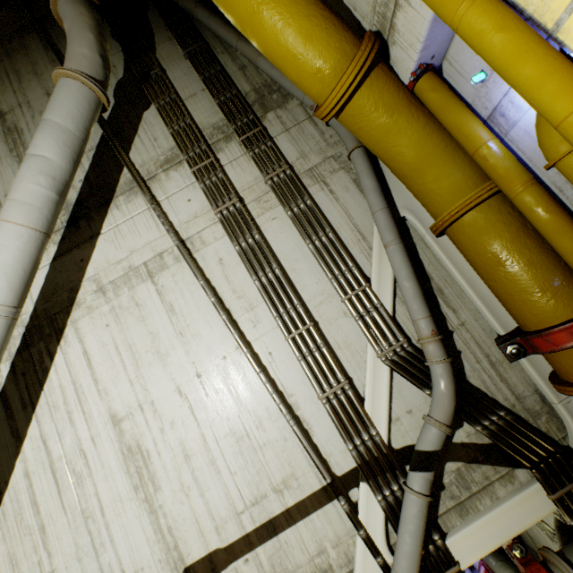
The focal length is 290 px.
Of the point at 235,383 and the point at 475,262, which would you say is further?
the point at 235,383

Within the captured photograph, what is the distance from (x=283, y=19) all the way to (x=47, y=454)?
235 inches

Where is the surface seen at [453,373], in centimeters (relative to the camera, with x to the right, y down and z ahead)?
(192, 101, 330)

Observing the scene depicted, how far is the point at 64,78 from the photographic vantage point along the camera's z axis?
361 centimetres

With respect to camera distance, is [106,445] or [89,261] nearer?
[106,445]

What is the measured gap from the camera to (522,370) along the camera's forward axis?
11.7 ft

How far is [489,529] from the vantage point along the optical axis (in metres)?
3.15

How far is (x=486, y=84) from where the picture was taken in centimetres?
291

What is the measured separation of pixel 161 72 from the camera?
5012 millimetres

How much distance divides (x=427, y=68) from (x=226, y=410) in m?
4.64

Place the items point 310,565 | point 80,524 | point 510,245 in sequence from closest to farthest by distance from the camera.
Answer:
point 510,245 < point 310,565 < point 80,524

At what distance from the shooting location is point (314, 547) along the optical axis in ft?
11.0

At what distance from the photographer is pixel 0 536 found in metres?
3.68

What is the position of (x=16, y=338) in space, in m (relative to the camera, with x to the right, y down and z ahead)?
(-4.03, 0.78, 4.28)

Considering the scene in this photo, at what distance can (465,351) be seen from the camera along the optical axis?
3.67m

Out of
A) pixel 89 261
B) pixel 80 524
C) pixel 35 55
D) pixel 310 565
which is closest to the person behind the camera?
pixel 310 565

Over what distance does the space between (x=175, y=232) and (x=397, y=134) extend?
3326 millimetres

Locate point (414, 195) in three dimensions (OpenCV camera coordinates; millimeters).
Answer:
(1655, -1171, 3691)

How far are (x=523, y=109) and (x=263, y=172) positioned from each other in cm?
308

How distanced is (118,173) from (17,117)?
2.52m

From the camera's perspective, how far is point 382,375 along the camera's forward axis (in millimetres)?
3604

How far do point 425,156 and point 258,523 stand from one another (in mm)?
4773
